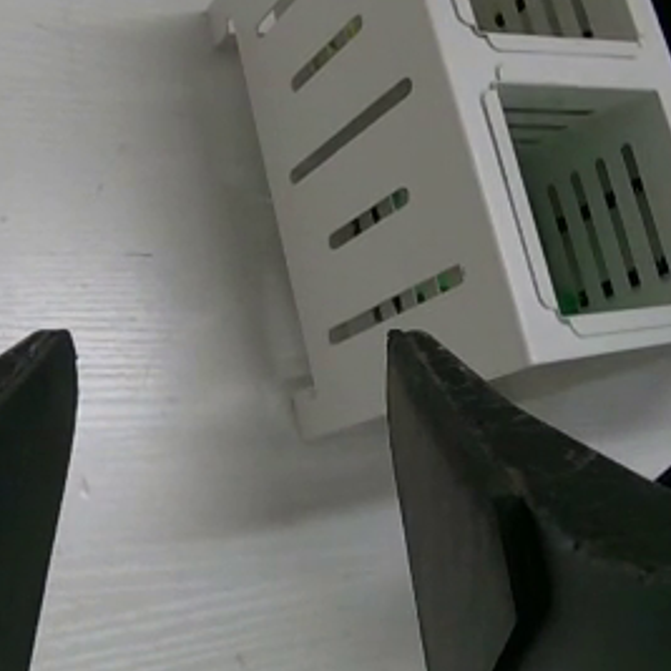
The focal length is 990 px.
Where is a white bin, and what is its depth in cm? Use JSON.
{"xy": [493, 184], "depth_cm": 28.5}
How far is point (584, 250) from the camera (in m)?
0.37
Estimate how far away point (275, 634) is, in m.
0.34
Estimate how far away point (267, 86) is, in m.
0.39
